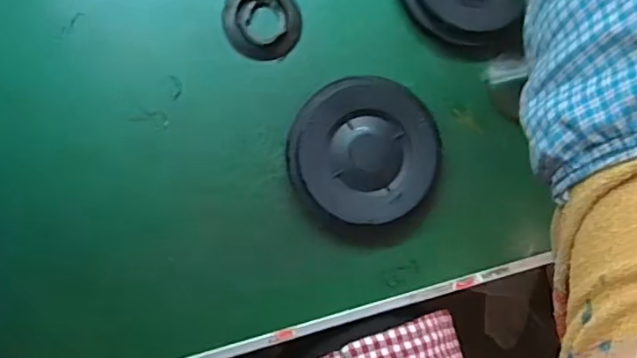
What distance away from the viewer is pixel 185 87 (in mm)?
457

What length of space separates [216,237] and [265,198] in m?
0.05

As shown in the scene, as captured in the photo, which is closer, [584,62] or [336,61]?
[584,62]

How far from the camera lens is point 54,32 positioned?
0.44 metres

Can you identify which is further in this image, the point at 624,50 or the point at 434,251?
the point at 434,251

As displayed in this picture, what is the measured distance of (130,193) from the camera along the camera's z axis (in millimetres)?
458

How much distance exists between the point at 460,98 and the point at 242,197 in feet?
0.65

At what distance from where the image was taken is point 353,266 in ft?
1.51

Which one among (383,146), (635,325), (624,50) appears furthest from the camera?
(383,146)

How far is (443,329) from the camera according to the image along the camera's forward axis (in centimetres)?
49.1

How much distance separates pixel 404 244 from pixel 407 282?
32mm

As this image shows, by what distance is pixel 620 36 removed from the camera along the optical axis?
225 millimetres

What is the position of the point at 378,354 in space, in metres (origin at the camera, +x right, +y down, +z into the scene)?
(0.047, 0.137, 0.448)

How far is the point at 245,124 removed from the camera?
0.46 metres

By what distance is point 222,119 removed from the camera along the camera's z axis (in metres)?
0.46

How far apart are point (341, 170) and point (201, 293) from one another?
0.482 feet

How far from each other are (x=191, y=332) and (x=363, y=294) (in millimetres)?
138

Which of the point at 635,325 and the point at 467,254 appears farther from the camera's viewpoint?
the point at 467,254

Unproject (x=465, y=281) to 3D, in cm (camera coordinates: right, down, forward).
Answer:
(12.4, 8.7, 48.2)

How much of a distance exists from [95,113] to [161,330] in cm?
17.4

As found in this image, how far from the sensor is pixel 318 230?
45.7 cm

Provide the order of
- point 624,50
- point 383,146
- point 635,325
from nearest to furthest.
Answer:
1. point 635,325
2. point 624,50
3. point 383,146

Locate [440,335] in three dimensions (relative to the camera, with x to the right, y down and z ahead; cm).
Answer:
(10.4, 13.3, 48.3)
